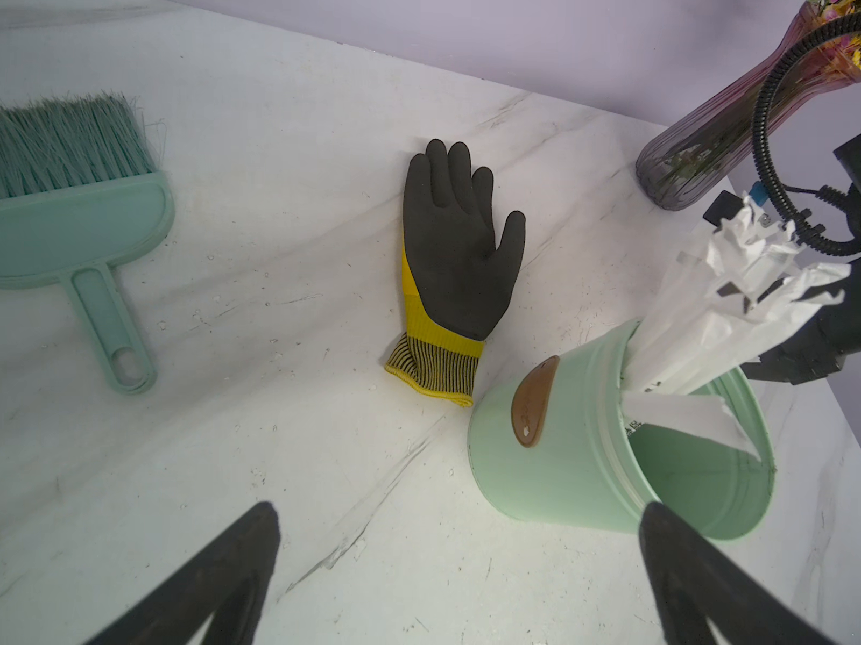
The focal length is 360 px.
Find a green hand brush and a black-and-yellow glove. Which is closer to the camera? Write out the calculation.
Green hand brush: pixel (64, 207), depth ≈ 22.4 cm
Black-and-yellow glove: pixel (459, 276), depth ≈ 31.7 cm
Compare the depths: 22.4 < 31.7
Closer: green hand brush
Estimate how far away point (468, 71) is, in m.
0.465
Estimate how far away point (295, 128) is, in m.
0.320
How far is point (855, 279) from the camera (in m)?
0.242
